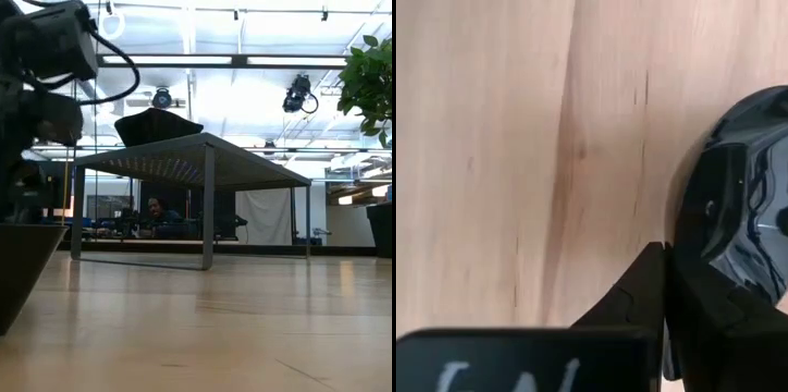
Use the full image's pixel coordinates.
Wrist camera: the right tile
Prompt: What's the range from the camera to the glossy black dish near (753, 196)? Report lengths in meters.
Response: 0.119 meters

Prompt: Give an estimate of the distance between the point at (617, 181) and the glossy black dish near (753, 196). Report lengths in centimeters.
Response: 5.1 centimeters

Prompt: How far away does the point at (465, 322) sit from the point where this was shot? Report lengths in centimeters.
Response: 13.7 centimeters

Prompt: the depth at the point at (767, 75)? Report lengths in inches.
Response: 5.7 inches

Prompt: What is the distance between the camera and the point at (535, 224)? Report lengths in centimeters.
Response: 13.6 centimeters

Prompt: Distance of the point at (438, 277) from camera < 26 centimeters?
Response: yes

